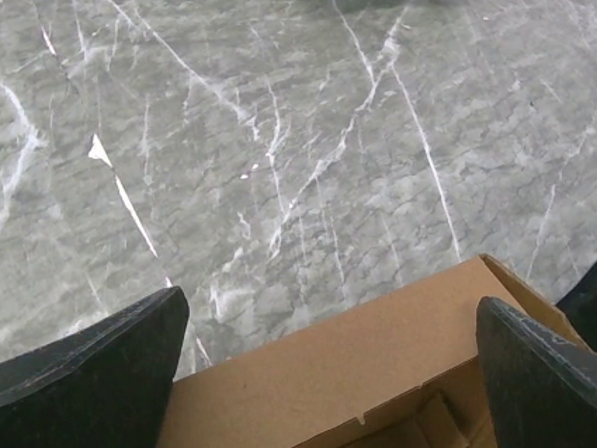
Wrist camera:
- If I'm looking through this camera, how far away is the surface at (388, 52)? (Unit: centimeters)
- 42.9 centimeters
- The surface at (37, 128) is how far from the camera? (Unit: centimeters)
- 35.8 centimeters
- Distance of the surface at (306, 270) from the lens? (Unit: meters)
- 0.313 meters
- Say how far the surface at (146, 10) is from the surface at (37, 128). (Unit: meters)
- 0.135 meters
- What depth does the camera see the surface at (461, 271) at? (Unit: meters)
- 0.165 meters
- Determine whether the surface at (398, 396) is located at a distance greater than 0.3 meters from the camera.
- no
